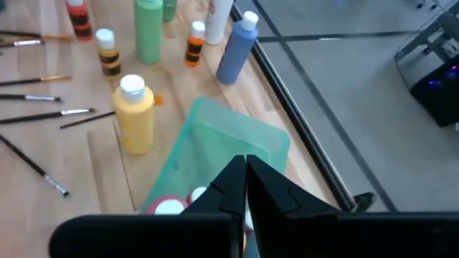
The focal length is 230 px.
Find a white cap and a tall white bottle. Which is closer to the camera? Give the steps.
White cap: at (104, 33), depth: about 38.3 cm
Tall white bottle: at (219, 11), depth: about 51.0 cm
Comparison: 38.3 < 51.0
Answer: white cap
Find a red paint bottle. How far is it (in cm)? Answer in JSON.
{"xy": [80, 24], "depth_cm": 45.5}
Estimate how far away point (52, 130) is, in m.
0.380
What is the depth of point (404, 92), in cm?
230.3
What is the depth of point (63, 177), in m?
0.352
